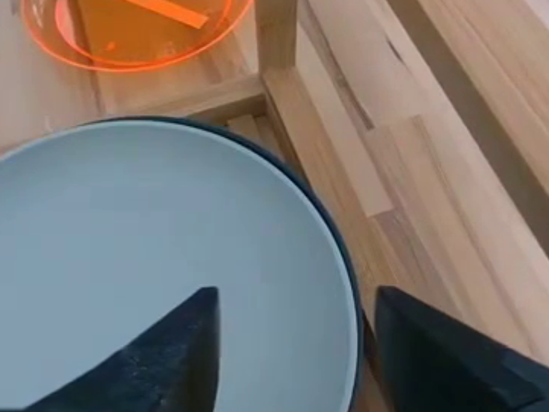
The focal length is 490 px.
I'm wondering how far point (186, 90) is from point (111, 394). In m, please. Tell me briefly. Looks like 0.268 m.
What depth would a depth sensor at the camera report for point (111, 394) in m? Tell me briefly. Roughly 0.059 m.
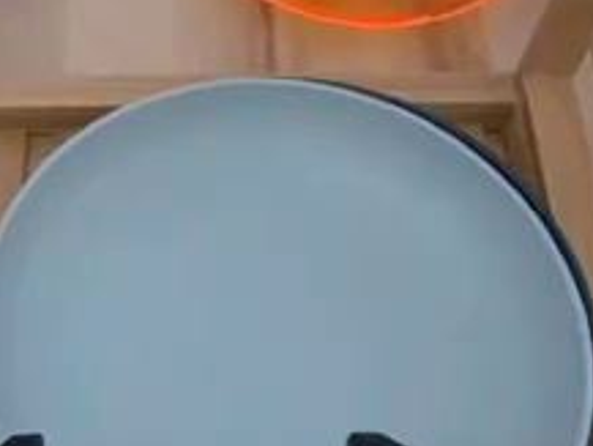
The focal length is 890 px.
I'm wondering how far point (419, 316) is from point (512, 113). In m, please. Tell me briefly. Looks like 0.107 m.
What depth would a depth sensor at the camera report for point (252, 225) in m? Tell me briefly. Roughly 0.334 m.
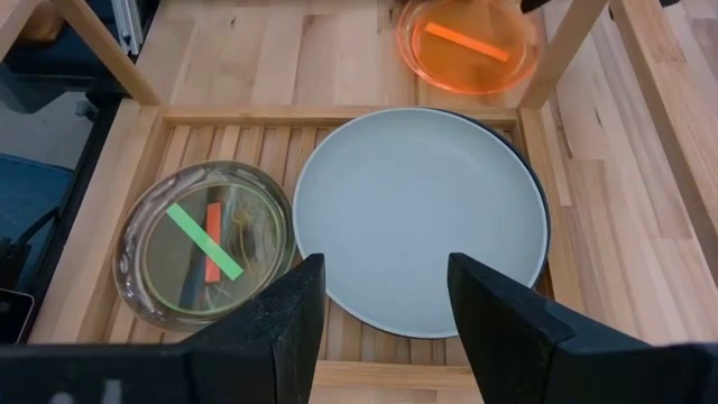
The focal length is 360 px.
I'm wondering how far point (373, 249) is from point (55, 43). In m, please. Tell me briefly. Looks like 1.002 m.
What depth would a depth sensor at the camera report for point (692, 131) in m? Tell me briefly. Roughly 0.166 m.
